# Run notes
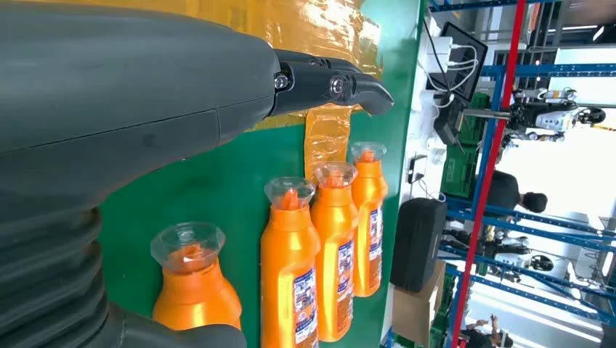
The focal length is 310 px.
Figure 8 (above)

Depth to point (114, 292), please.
Approx. 216mm
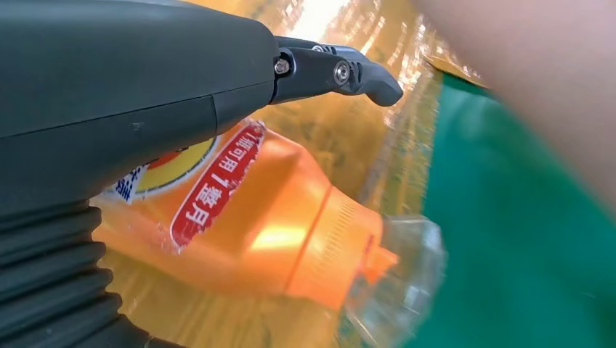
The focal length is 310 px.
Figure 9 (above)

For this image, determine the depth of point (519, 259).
Approx. 183mm
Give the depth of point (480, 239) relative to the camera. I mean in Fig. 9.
Approx. 183mm
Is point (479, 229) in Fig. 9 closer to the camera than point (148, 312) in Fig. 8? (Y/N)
Y
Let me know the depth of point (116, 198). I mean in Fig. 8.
Approx. 205mm
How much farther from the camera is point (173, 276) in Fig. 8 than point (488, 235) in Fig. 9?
47mm
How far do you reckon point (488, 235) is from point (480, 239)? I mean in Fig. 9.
Approx. 7mm
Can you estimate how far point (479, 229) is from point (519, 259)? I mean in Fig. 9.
Approx. 28mm
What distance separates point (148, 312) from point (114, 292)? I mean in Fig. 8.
Approx. 40mm
